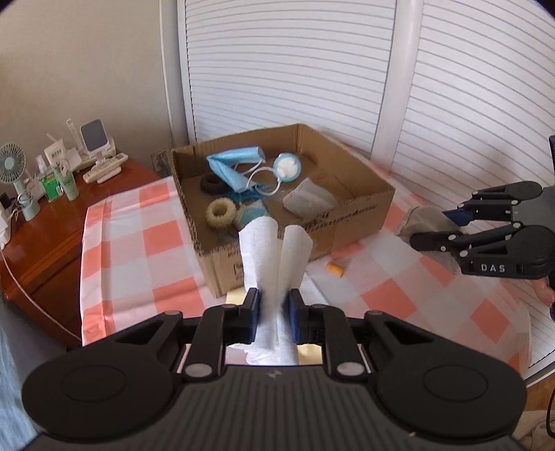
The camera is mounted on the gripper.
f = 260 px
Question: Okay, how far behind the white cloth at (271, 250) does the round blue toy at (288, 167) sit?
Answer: 22.1 cm

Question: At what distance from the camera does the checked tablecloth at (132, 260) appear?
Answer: 31.4 cm

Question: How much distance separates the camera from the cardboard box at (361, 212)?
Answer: 29.8 cm

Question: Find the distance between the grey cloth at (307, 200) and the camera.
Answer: 35.9 cm

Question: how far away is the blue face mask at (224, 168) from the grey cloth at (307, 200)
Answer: 13.5 cm

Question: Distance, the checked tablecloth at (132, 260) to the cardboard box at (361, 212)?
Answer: 30.5 cm

